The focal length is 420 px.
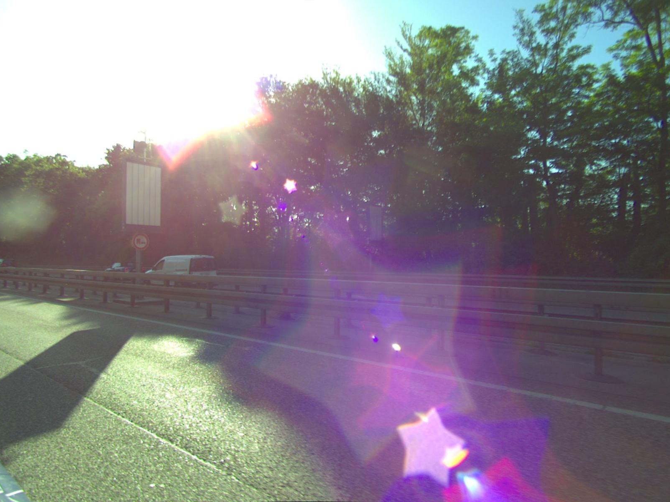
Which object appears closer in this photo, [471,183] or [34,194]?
[471,183]

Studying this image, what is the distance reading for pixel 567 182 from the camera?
2228cm

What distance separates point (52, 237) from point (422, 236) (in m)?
50.5

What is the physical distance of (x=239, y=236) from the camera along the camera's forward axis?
34.3 metres

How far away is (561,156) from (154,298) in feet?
65.7

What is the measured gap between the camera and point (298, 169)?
89.1ft

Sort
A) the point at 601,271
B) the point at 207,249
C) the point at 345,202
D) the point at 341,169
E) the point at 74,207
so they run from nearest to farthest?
the point at 601,271 < the point at 345,202 < the point at 341,169 < the point at 207,249 < the point at 74,207

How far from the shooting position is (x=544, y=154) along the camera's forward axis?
67.5ft

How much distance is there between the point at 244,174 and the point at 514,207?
1715 centimetres

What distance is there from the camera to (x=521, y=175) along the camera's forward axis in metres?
21.2

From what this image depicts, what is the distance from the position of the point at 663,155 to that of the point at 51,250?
6180 centimetres

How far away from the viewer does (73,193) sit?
50.6 m

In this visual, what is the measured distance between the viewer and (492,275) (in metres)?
21.1

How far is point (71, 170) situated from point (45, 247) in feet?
34.9

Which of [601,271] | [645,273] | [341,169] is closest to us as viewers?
[645,273]

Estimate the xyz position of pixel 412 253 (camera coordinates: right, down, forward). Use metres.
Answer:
(4.45, 0.15, 24.56)

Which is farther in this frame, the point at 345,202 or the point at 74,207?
the point at 74,207

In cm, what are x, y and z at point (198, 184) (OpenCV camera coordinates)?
(-1019, -485, 3067)

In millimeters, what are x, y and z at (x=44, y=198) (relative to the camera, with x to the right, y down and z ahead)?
(-37127, -6454, 51378)

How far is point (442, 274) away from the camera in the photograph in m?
23.0

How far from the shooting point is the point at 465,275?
20213 mm

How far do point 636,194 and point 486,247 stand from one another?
26.2ft

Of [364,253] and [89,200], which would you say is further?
[89,200]
